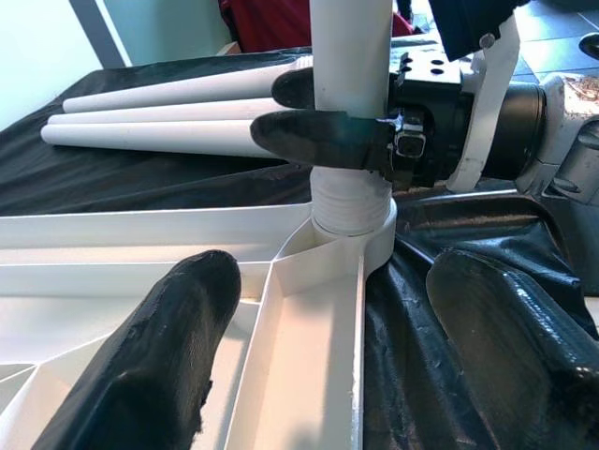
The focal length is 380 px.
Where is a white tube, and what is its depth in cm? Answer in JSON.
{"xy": [227, 138], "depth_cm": 39.1}
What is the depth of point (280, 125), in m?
0.177
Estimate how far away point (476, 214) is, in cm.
30.0
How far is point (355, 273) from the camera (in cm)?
25.1
